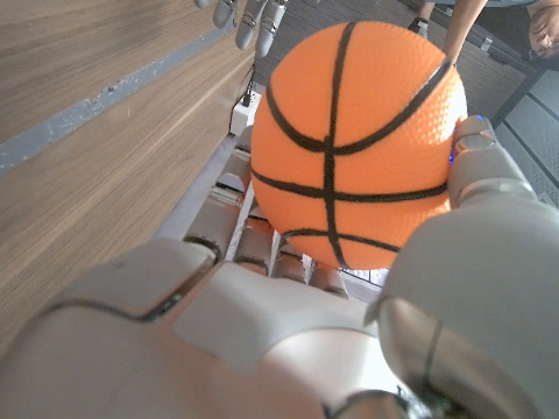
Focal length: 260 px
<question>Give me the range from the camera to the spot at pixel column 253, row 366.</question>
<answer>5.3 centimeters</answer>
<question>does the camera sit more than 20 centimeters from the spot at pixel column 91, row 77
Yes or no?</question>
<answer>Yes</answer>
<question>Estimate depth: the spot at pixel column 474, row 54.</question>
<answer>157.2 centimeters</answer>
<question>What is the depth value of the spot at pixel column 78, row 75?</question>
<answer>25.7 centimeters</answer>
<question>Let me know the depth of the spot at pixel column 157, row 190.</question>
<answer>47.0 centimeters</answer>
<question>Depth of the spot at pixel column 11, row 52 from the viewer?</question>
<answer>20.4 centimeters</answer>
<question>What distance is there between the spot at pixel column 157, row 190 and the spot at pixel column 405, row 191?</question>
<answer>45.2 centimeters</answer>
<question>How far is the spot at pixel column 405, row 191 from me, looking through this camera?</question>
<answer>8.9 centimeters</answer>
